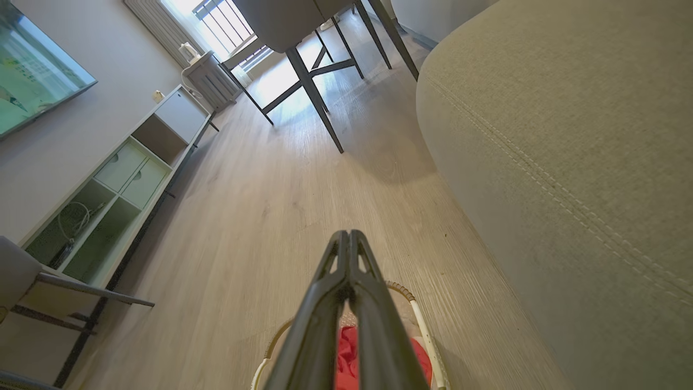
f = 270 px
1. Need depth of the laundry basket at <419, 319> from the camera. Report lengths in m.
0.359
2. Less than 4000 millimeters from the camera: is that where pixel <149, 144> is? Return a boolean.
true
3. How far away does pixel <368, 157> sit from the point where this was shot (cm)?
96.6
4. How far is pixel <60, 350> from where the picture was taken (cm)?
125.7
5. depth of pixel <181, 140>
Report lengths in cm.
213.0
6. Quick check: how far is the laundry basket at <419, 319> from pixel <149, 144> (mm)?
2455
